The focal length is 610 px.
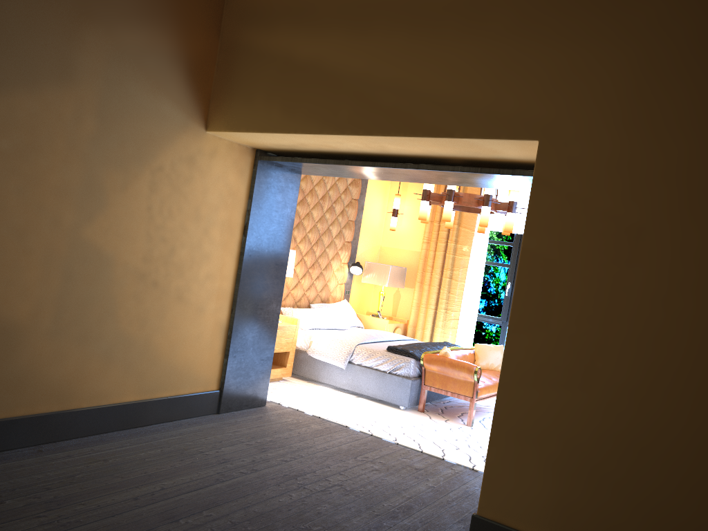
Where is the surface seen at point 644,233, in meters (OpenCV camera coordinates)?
(1.38, -0.21, 2.91)

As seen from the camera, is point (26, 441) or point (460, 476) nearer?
point (26, 441)

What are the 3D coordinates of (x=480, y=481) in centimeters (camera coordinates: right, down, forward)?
(91, 146, 441)

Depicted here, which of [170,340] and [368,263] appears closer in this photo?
[170,340]

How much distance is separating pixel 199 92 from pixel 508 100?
2.29 metres

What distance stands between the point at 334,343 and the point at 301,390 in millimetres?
641

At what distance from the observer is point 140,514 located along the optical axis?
10.1ft

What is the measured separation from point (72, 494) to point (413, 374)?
3.65 m

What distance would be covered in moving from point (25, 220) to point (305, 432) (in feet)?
8.48

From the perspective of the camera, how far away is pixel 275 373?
6476mm

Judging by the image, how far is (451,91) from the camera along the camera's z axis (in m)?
3.49

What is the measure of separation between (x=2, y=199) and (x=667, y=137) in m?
3.47

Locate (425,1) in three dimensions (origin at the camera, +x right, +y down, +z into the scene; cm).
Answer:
(42, -164, 361)

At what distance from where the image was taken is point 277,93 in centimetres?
419

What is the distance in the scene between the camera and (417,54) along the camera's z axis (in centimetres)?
362

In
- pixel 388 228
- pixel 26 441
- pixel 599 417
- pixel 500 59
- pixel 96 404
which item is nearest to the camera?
pixel 599 417

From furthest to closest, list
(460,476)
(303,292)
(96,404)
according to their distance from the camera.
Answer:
(303,292) → (460,476) → (96,404)

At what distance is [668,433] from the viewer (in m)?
2.80

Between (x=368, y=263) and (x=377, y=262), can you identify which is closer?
(x=368, y=263)

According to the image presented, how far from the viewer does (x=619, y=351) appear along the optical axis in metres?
2.94

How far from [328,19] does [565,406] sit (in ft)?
9.16

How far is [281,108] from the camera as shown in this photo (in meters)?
4.17

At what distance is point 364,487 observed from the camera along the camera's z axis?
393cm
